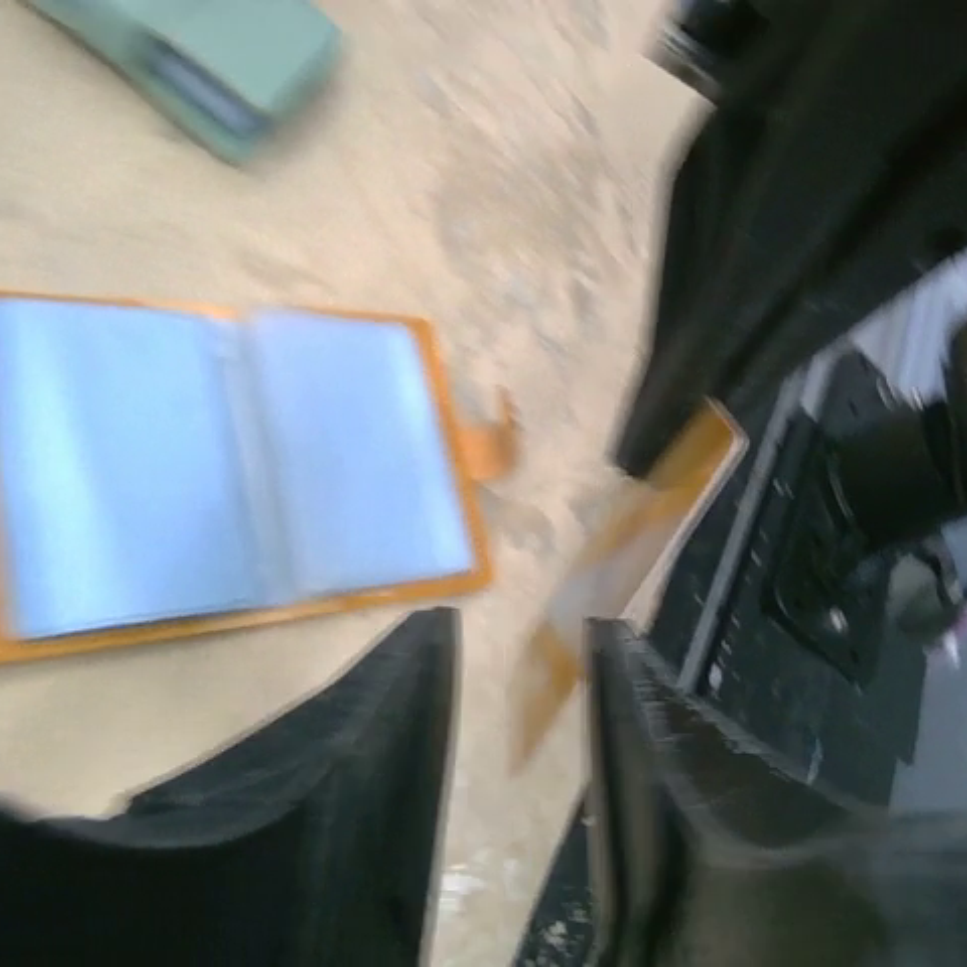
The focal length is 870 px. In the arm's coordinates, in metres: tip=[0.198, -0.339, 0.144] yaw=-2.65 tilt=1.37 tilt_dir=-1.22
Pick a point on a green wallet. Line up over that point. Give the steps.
Green wallet: pixel (222, 59)
Spot straight below the gripper: (270, 752)
Gap right in the image ≈ -0.062 m
Gap up in the image ≈ 0.207 m
Image right, in the arm's axes = (cos(yaw), sin(yaw)) = (cos(-2.65), sin(-2.65)) = (-0.882, -0.472)
Image up, in the arm's axes = (-sin(yaw), cos(yaw)) = (0.472, -0.882)
Move = gap right · image right + gap up · image up = -0.062 · (-0.882, -0.472) + 0.207 · (0.472, -0.882) = (0.152, -0.153) m
Goal = tip + move = (0.198, -0.339) + (0.152, -0.153) = (0.350, -0.492) m
Length of the move = √(0.152² + (-0.153)²) = 0.216 m
Lined up already (within 0.02 m)? 0.216 ≥ 0.02, so no
